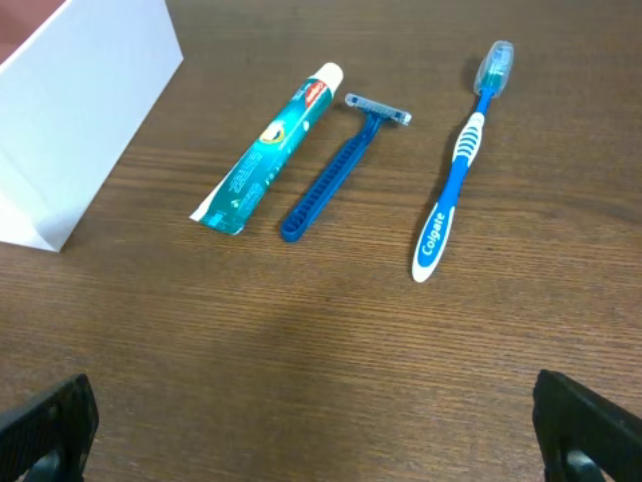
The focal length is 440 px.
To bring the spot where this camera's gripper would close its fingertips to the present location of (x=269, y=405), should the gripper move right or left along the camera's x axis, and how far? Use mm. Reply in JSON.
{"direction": "left", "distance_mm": 19}

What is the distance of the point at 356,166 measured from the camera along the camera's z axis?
0.273m

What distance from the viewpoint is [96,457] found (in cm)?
18.5

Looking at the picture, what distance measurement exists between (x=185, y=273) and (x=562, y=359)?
19.1 cm

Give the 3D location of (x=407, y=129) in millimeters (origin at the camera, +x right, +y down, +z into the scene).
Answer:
(57, -74, 290)

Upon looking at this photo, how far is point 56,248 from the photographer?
0.246 m

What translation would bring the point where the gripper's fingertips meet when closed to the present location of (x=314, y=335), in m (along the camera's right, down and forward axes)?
(0.001, 0.012, 0.118)

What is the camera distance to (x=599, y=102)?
0.296 meters

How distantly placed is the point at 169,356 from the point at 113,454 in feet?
0.154

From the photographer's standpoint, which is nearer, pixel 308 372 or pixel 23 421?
pixel 23 421

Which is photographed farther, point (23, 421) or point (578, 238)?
point (578, 238)

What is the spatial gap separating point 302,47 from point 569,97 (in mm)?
200

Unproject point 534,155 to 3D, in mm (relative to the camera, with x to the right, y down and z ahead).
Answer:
(131, -52, 271)

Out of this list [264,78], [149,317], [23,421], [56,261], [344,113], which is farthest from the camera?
[264,78]

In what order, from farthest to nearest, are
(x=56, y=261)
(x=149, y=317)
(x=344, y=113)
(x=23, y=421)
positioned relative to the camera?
(x=344, y=113) > (x=56, y=261) > (x=149, y=317) > (x=23, y=421)

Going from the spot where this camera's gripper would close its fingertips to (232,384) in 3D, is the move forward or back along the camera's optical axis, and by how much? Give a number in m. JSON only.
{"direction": "forward", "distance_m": 0.106}

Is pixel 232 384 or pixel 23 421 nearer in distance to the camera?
pixel 23 421

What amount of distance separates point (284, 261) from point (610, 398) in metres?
0.162

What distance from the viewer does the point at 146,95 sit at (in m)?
0.305

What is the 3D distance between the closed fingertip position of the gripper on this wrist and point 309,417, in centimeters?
10.5

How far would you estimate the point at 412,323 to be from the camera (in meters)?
0.214

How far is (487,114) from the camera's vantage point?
0.968ft

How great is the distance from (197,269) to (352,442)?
0.119 m

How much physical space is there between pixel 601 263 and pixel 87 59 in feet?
0.987

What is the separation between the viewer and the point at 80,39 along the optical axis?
23.3cm

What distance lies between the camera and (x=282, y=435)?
0.187 meters

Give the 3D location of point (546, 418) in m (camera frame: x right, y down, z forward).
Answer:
(0.047, 0.037, 0.091)
